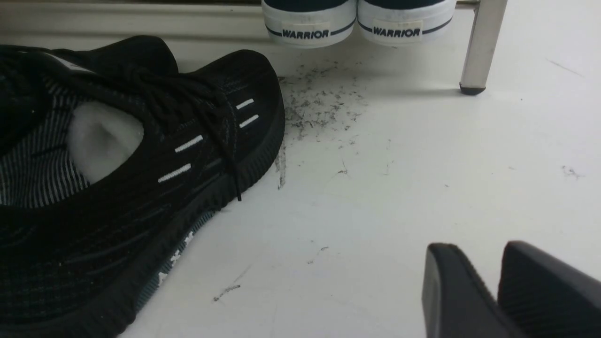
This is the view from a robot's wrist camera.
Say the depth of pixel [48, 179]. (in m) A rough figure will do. 0.31 m
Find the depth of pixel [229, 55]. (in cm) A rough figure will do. 38 cm
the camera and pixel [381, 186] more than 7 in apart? yes
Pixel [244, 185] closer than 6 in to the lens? no
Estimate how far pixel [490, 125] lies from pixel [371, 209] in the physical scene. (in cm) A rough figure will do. 14 cm
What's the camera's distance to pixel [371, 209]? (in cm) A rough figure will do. 32 cm
